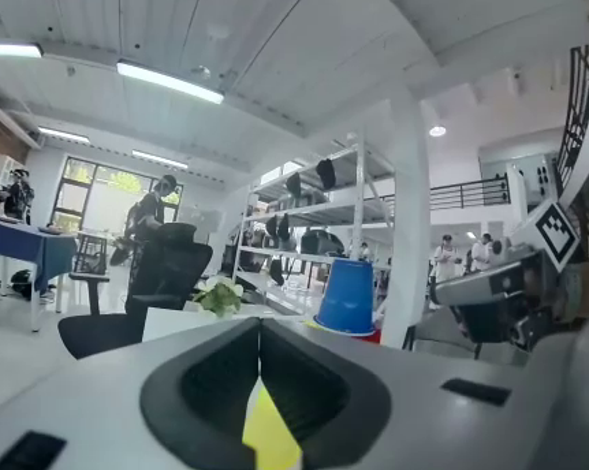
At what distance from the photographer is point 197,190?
484.1cm

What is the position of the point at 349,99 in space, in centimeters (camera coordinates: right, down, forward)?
(73.3, -166.5, 228.0)

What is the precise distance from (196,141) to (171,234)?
323.5cm

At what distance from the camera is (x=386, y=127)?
267.5cm

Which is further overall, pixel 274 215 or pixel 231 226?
pixel 231 226

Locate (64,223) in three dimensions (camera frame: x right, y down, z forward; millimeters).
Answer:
(-5000, -163, 2880)

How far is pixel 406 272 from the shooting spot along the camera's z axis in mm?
1529

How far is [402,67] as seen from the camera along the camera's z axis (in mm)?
1678

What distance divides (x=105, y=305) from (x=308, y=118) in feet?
11.968

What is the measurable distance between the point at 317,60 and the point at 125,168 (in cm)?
462.4

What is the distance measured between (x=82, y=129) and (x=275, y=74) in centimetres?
417.1

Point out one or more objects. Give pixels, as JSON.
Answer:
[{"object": "top blue cup", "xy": [346, 295]}]

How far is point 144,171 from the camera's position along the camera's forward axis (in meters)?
3.923

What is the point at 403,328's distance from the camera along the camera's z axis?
4.744 ft

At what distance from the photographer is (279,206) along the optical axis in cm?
242.9

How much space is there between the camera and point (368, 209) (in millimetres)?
1643

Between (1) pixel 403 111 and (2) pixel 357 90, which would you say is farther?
(2) pixel 357 90

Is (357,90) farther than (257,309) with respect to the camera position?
No
